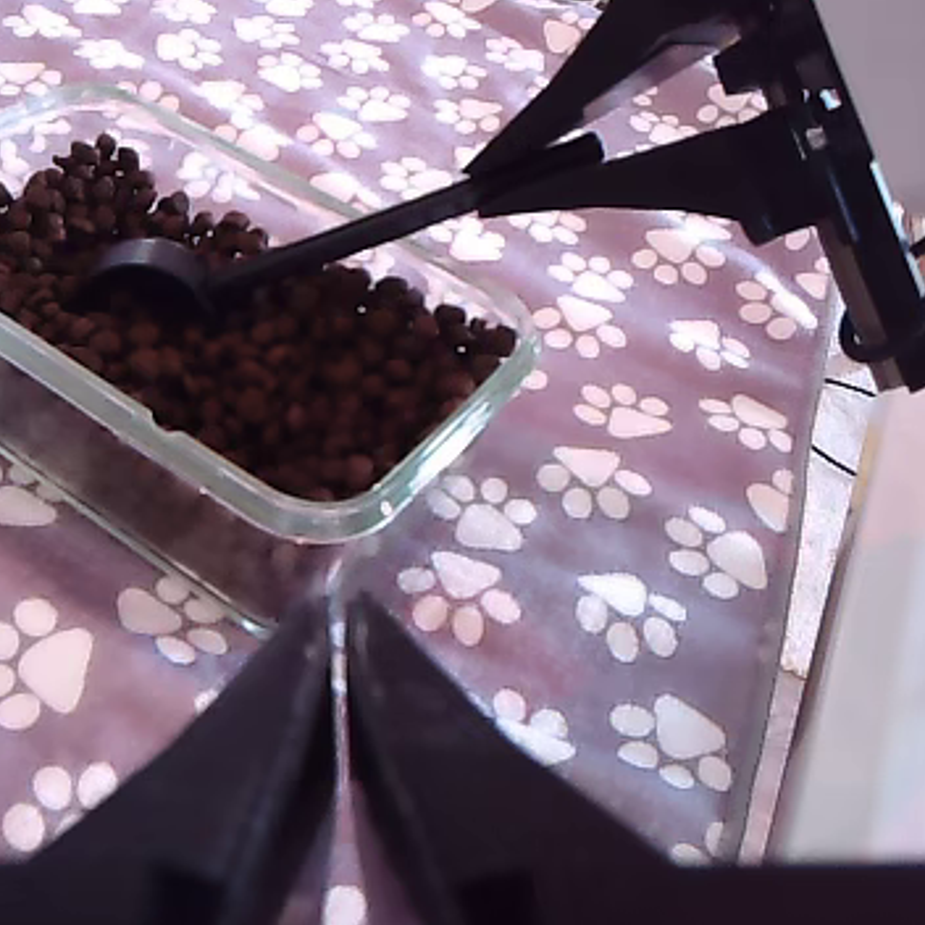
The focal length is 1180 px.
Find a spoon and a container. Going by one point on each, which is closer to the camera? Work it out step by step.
Spoon: pixel (169, 279), depth ≈ 34.3 cm
Container: pixel (258, 545), depth ≈ 29.3 cm
Depths: 29.3 < 34.3
Answer: container
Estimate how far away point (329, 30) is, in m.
0.60
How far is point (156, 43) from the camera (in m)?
0.56
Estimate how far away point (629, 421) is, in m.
0.41
